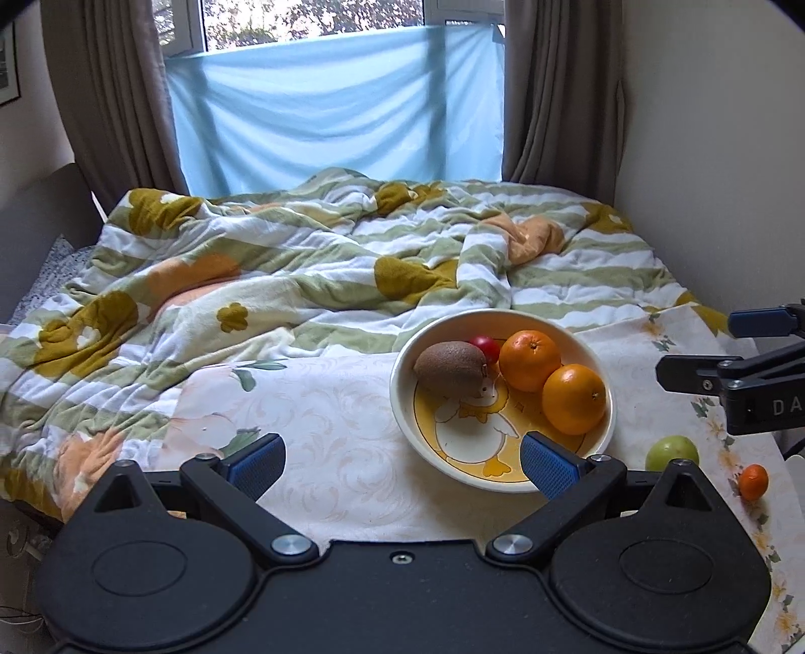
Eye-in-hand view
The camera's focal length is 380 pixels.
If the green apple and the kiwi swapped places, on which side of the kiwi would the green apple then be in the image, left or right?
left
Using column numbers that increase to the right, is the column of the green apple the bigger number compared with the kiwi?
yes
